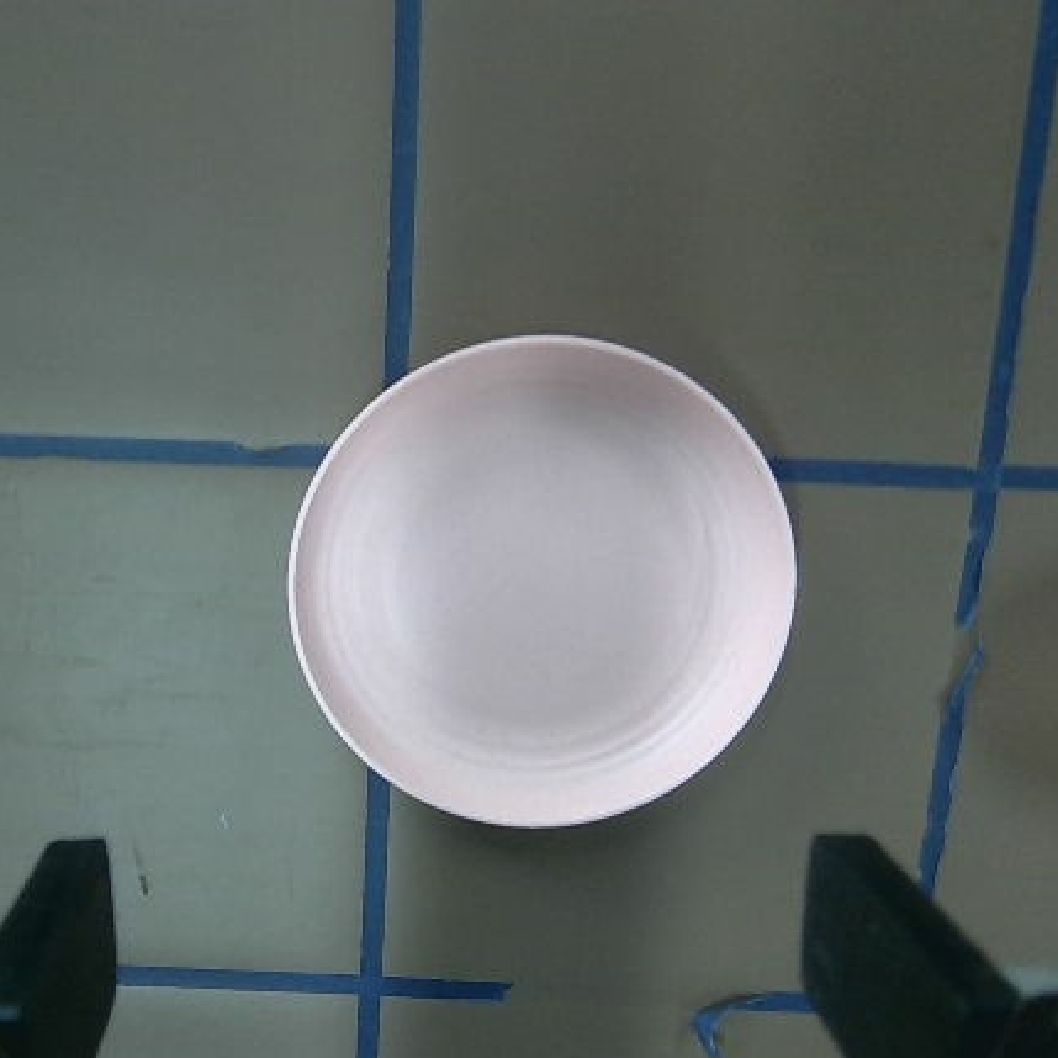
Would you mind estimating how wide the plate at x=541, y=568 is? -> 19.7 cm, roughly.
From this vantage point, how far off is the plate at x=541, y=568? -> It's about 47.4 cm away.
